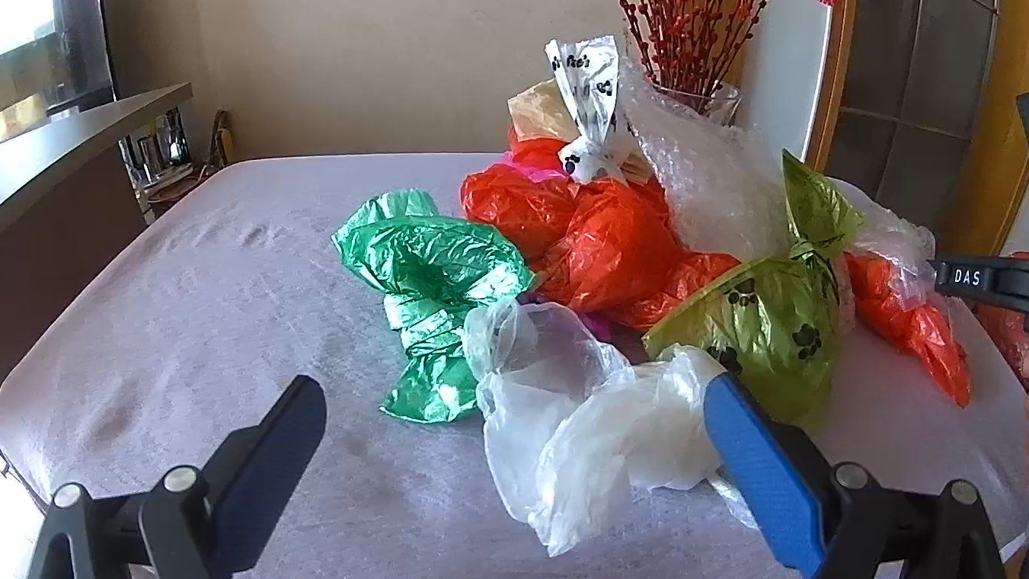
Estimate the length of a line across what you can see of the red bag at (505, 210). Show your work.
True size ≈ 5.1 cm
Edge pixels: (461, 200), (568, 224)
Apparent size = √((568 - 461)² + (224 - 200)²) = 110 px
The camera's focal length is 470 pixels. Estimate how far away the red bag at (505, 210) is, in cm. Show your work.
Depth = focal length × true size / apparent size = 470 × 5.1 / 110 = 21.8 cm
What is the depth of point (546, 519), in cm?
11.2
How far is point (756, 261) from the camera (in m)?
0.188
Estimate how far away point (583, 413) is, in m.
0.144
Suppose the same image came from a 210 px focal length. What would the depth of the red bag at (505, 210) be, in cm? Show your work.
Depth = focal length × true size / apparent size = 210 × 5.1 / 110 = 9.7 cm
